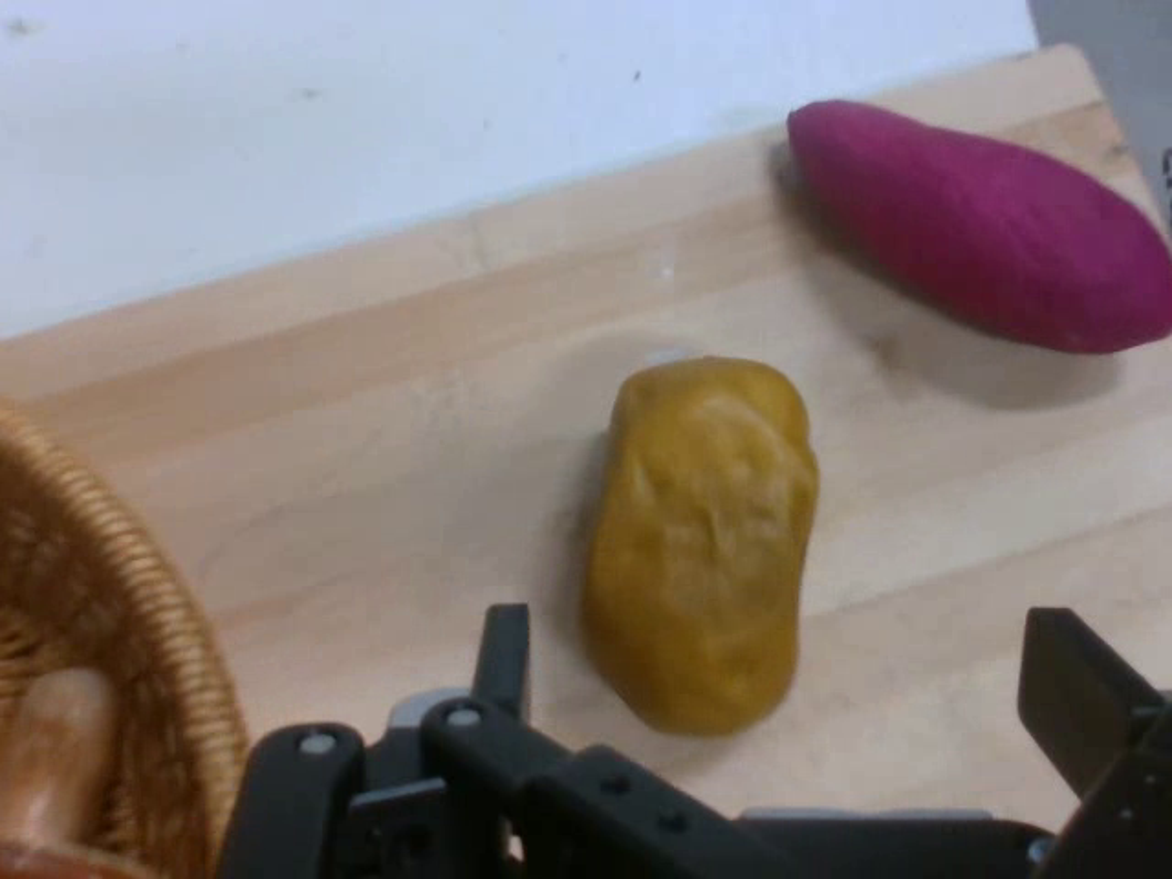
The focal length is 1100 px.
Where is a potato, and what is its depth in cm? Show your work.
Position in the image: (705, 539)
Opposite edges: (674, 733), (723, 357)
Apparent size = √((723 − 674)² + (733 − 357)²) = 379 px
True size ≈ 9.5 cm
Distance = focal length × true size / apparent size = 1100 × 9.5 / 379 = 27.6 cm
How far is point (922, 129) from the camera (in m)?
0.312
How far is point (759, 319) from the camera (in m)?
0.323
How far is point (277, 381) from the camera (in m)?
0.313
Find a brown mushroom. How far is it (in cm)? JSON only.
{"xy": [55, 762], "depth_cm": 24.6}
